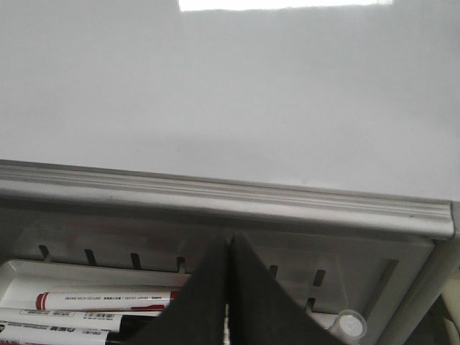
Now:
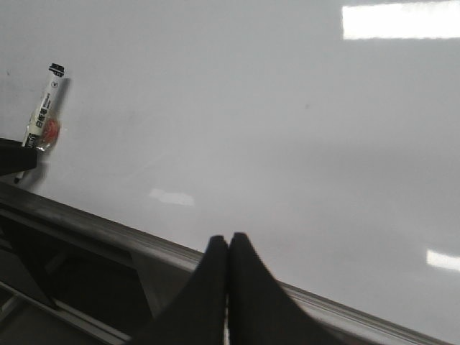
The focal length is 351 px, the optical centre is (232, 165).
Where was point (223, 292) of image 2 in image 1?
on the gripper
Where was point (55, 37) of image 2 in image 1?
out of view
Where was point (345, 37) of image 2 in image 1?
out of view
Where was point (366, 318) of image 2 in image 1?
[171, 179]
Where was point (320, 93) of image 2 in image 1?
out of view
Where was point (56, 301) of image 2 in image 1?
out of view
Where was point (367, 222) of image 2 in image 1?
[160, 56]
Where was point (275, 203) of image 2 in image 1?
[31, 52]
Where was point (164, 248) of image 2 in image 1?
out of view
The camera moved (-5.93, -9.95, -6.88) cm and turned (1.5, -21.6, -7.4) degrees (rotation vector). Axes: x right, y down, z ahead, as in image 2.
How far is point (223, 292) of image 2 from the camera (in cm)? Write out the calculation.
Match in image 1: it moves with the camera, so can't triangulate
Estimated depth ≈ 8.0 cm
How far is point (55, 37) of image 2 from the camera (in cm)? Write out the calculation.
Match in image 1: out of view, so can't triangulate
Estimated depth ≈ 43.5 cm
